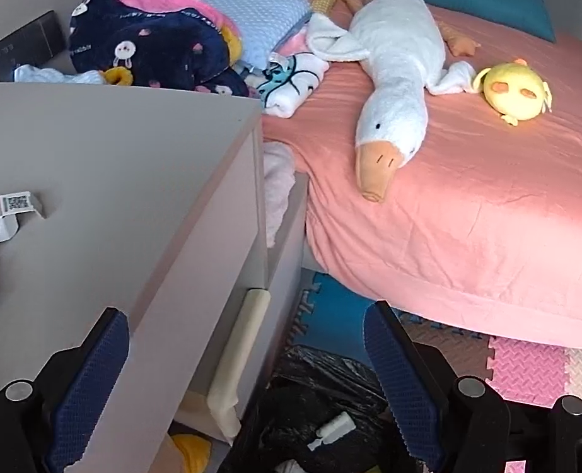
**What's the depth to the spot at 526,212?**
695 millimeters.

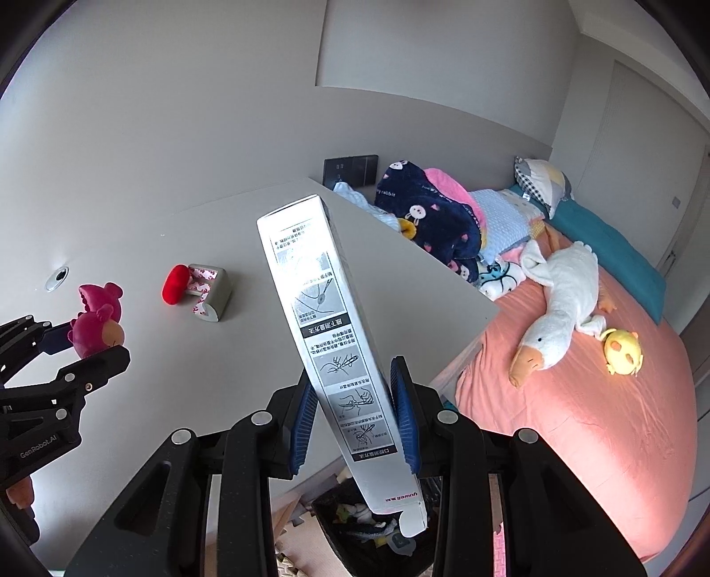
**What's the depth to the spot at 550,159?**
1889 millimeters.

